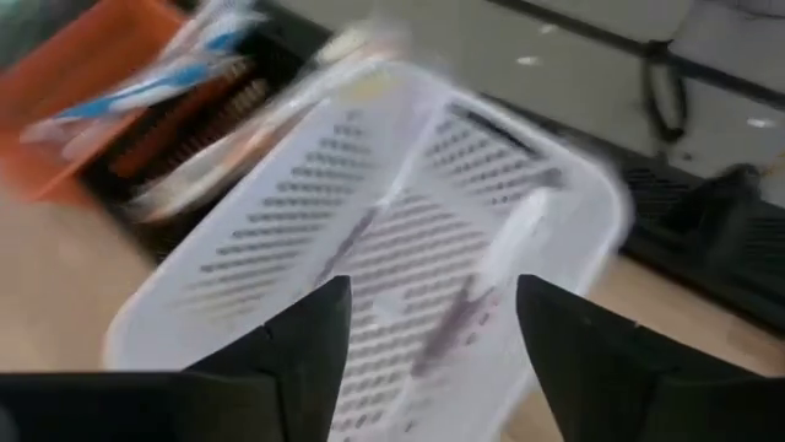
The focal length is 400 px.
1. In the camera frame, which vertical direction should the end effector take to reach the orange bin seen at (107, 44): down or up?
up
2. From the camera's view, compared with the white plastic basket seen at (243, 268), is the orange bin seen at (107, 44) right or left?
left
3. quick one: in the image, would the orange bin seen at (107, 44) go down or up to get to the white plastic basket seen at (243, 268)?
down
